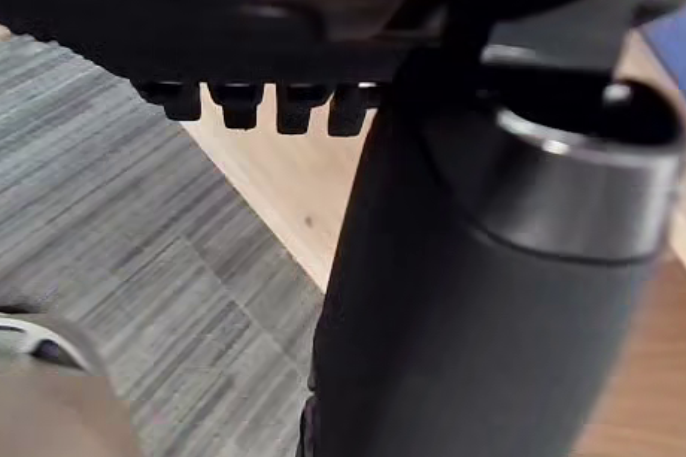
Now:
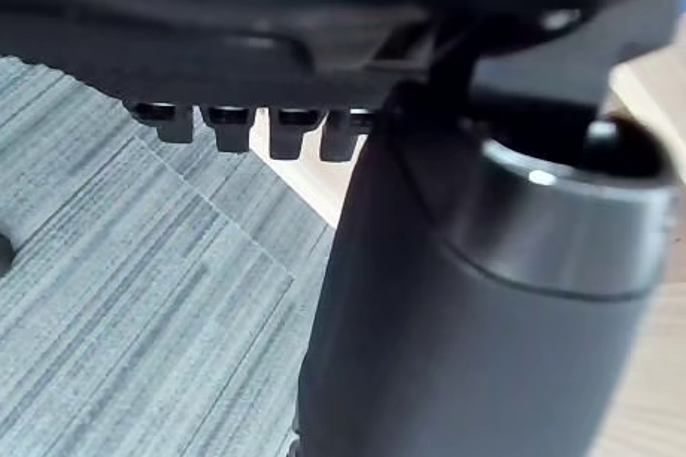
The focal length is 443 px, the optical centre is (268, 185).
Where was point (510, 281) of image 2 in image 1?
moved
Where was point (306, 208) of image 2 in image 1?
hidden
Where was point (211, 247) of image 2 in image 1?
[239, 358]
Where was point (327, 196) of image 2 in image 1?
hidden
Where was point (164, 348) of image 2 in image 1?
out of view
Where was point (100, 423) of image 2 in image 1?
out of view
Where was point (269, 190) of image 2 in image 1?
[304, 300]
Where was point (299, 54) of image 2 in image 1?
on the gripper
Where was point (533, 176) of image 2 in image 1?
moved
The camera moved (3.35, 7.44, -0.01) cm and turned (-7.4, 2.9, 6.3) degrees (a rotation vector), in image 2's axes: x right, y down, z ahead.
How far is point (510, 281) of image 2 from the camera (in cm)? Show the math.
Same point in image 1: it moved, so can't triangulate
Depth by eye ~ 4.2 cm
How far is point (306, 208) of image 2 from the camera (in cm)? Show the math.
Same point in image 1: hidden, so can't triangulate
Depth by eye ~ 73.2 cm
